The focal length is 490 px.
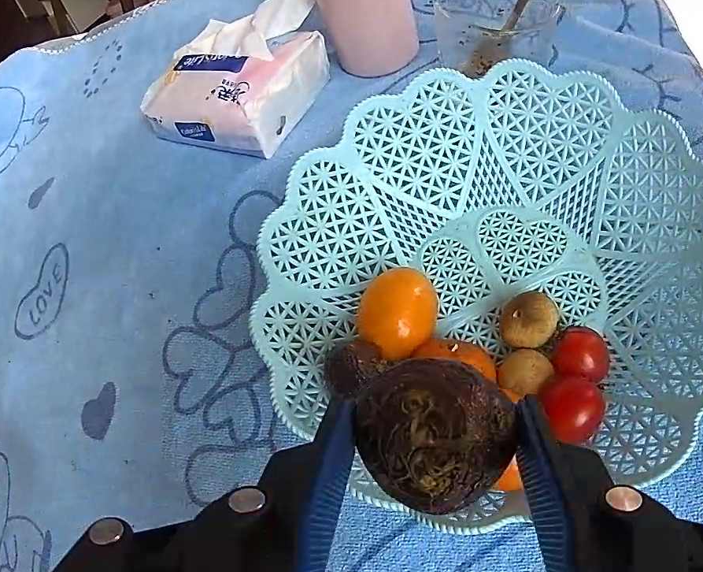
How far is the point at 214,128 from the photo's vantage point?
1.027 ft

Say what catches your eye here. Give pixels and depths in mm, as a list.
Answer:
- dark brown hairy fruit (437, 436): 105 mm
- tissue pack (240, 95): 291 mm
- mint lattice basket (673, 261): 187 mm

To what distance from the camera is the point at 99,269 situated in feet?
1.06

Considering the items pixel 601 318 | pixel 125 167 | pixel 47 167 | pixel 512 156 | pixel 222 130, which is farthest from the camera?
pixel 47 167

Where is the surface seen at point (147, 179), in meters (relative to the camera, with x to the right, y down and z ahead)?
(-0.161, -0.082, 0.349)

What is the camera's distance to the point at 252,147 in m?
0.31

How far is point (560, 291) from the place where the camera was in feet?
0.73

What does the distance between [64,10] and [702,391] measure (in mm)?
3377

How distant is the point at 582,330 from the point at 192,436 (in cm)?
20.5

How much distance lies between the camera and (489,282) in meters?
0.23

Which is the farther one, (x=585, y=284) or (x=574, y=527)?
(x=585, y=284)

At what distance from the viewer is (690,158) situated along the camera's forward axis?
0.567 feet

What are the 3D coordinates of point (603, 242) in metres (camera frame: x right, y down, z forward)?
(0.126, -0.023, 0.220)

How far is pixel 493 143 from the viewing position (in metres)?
0.24

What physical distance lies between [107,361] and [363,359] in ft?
0.63

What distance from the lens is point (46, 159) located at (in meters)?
0.42

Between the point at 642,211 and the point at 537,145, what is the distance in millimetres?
66
